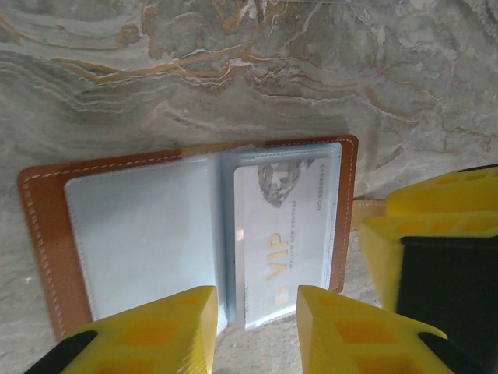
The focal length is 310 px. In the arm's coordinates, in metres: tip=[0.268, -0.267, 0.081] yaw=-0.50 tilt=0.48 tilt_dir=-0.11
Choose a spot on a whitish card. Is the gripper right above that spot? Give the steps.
Whitish card: at (284, 234)
Where the gripper would land: (205, 235)
Gap right in the image: about 0.042 m
Gap up in the image: about -0.008 m
Image right, in the arm's axes = (cos(yaw), sin(yaw)) = (cos(-0.50), sin(-0.50)) = (0.878, -0.479)
Image up, in the arm's axes = (-sin(yaw), cos(yaw)) = (0.479, 0.878)
Move = gap right * image right + gap up * image up = 0.042 * (0.878, -0.479) + (-0.008) * (0.479, 0.878) = (0.033, -0.027) m
Target = tip + move = (0.268, -0.267) + (0.033, -0.027) = (0.301, -0.294) m
Length of the move = sqrt(0.033^2 + (-0.027)^2) = 0.043 m
Lined up (within 0.02 m)? 0.043 >= 0.02, so no
